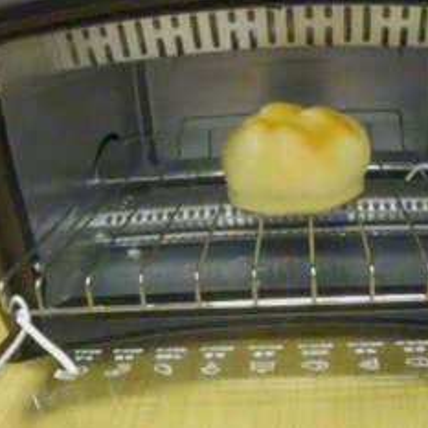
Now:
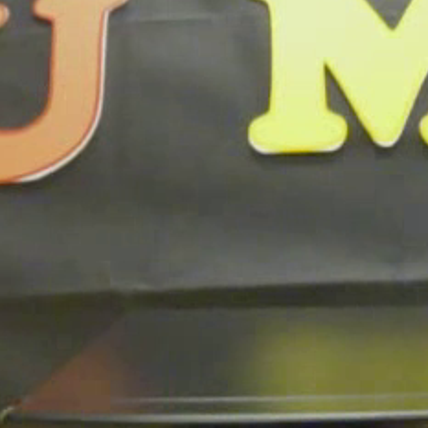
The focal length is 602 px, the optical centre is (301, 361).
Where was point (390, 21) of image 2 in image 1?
out of view
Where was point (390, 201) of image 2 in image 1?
out of view
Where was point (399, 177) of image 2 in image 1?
out of view
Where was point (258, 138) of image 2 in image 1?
out of view
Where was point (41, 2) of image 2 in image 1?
out of view
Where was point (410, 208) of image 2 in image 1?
out of view
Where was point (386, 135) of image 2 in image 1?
out of view
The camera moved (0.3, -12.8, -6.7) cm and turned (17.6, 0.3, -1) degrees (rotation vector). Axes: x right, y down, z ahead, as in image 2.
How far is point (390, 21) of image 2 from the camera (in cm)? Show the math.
In image 1: out of view, so can't triangulate
Estimated depth ~ 63.3 cm
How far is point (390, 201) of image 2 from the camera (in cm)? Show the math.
In image 1: out of view, so can't triangulate
Estimated depth ~ 65.7 cm
